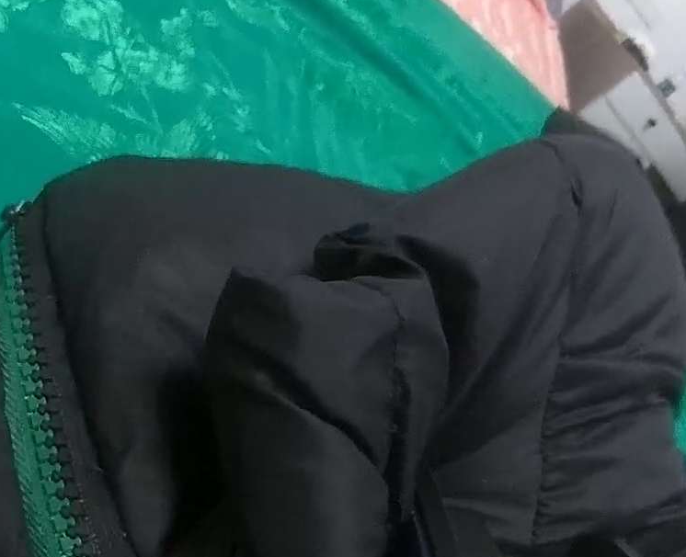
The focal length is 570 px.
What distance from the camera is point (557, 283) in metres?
0.123

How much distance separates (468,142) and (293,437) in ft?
1.572

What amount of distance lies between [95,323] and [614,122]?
73.98 inches

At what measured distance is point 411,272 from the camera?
0.348 ft

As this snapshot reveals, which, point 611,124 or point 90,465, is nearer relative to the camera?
point 90,465

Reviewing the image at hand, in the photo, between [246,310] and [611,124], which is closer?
[246,310]

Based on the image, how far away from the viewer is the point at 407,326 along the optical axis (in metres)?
0.098

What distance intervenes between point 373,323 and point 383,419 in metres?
0.016

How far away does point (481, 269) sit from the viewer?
0.110 metres

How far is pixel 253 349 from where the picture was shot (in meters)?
0.087

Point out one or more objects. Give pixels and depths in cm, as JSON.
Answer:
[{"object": "nightstand", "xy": [643, 86], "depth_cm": 154.5}]

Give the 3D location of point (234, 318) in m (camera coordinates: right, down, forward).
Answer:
(-0.017, 0.006, 0.089)

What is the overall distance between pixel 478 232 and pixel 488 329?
20 mm

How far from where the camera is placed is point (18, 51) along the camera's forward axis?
7.82 inches

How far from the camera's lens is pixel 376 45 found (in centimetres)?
49.5

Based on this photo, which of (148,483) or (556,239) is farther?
(556,239)

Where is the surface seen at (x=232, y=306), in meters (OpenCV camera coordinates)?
(-0.018, 0.004, 0.089)

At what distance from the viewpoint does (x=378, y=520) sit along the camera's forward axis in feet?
0.285
